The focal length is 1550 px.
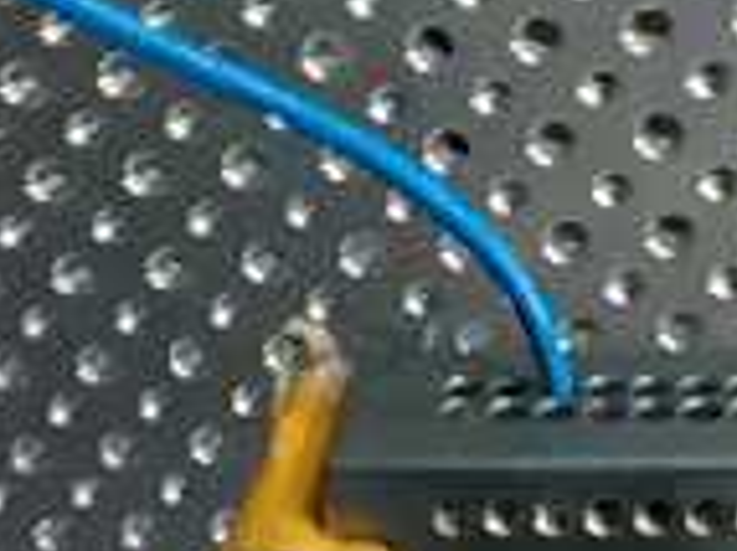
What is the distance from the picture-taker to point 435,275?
0.302m

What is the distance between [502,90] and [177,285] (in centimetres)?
7.9

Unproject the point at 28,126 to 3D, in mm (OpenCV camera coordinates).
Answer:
(-65, -29, 311)

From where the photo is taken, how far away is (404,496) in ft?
0.370

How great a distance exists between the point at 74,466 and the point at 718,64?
0.532 ft

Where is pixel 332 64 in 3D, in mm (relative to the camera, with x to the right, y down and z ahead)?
(-7, -40, 292)

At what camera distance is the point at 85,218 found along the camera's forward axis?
1.038ft

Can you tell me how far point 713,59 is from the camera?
0.270 meters

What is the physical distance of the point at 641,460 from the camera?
0.358 feet

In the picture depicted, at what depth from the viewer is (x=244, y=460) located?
0.331 m

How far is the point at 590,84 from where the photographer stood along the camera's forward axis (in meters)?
0.281

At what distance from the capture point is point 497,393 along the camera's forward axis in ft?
0.394

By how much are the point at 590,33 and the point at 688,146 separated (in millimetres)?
28

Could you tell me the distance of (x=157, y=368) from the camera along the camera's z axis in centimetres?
32.7

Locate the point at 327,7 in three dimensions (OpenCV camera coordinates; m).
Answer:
(-0.007, -0.049, 0.285)

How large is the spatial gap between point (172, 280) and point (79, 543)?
0.069 metres

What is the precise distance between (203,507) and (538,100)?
0.390ft
